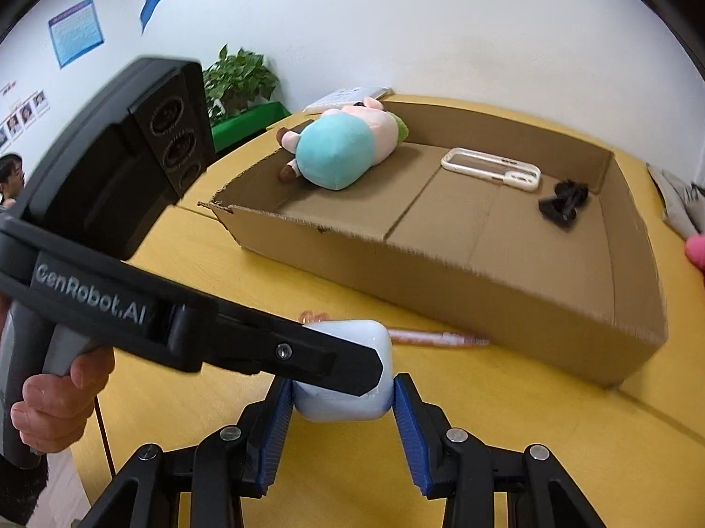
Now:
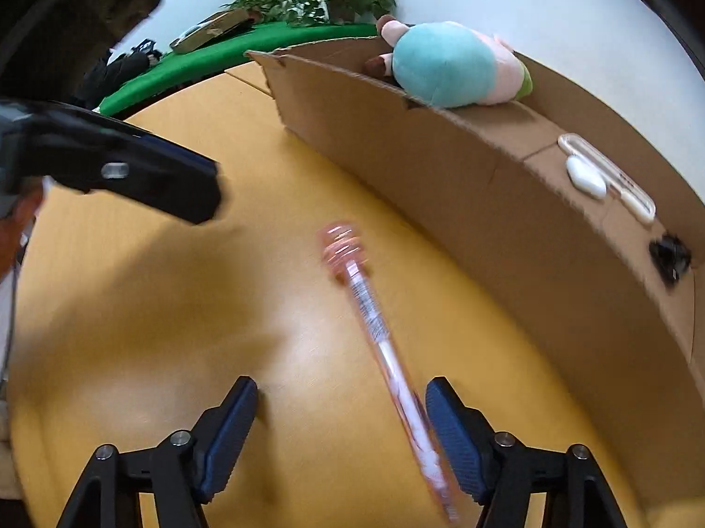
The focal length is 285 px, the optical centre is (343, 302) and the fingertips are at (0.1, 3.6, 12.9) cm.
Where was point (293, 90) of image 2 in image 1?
[242, 226]
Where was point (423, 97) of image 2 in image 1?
[329, 188]
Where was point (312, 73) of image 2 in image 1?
[254, 216]
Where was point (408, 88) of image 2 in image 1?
[316, 182]
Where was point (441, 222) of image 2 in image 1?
[370, 285]
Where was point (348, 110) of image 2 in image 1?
[286, 233]
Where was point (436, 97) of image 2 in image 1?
[338, 182]
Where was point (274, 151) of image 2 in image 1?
[243, 269]
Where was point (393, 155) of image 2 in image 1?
[322, 252]
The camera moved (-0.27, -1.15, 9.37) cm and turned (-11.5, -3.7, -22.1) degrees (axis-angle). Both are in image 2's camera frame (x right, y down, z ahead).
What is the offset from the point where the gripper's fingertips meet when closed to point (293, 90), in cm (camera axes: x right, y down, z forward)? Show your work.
Same point in image 1: (242, 226)
Lens distortion: too large to triangulate
Depth ≈ 14.6 cm
Right of the camera ≈ -3.2 cm
Down from the camera ≈ -13.9 cm
From the fingertips = (right, down, depth) - fingertips = (-3.2, -13.9, 14.6) - (0.1, 3.6, 12.9) = (-3.3, -17.5, 1.7) cm
Between the fingers? no
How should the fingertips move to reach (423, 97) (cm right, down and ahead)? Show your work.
Same point in image 1: (329, 188)
Lens distortion: too large to triangulate
Depth ≈ 20.0 cm
Right of the camera ≈ 7.3 cm
Down from the camera ≈ -18.6 cm
From the fingertips = (right, down, depth) - fingertips = (7.3, -18.6, 20.0) - (0.1, 3.6, 12.9) = (7.2, -22.2, 7.1) cm
Between the fingers? no
